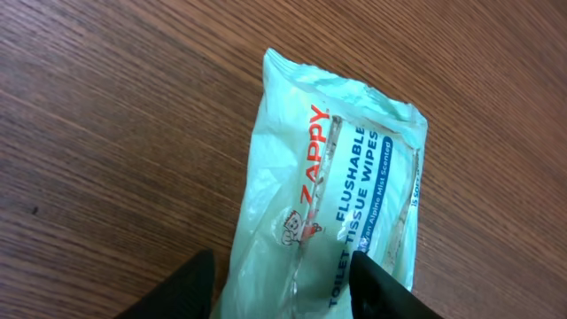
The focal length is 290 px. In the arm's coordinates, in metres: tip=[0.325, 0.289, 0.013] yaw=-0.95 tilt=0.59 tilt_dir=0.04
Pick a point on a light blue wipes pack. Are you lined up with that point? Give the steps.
Light blue wipes pack: at (331, 200)
Where the gripper would land: (280, 264)
Offset right in the image ~ 0.014 m
Offset up in the image ~ 0.021 m
Image right, in the arm's axes = (cos(yaw), sin(yaw)) = (cos(-0.95), sin(-0.95)) = (0.582, -0.813)
Image up, in the arm's axes = (-sin(yaw), cos(yaw)) = (0.813, 0.582)
Move = offset right * image right + offset up * image up = 0.014 * (0.582, -0.813) + 0.021 * (0.813, 0.582) = (0.025, 0.001) m
New position = tip + move = (0.325, 0.289) + (0.025, 0.001) = (0.350, 0.290) m
Length of the move = sqrt(0.025**2 + 0.001**2) = 0.025 m
Lined up (within 0.02 m)? 0.025 >= 0.02, so no
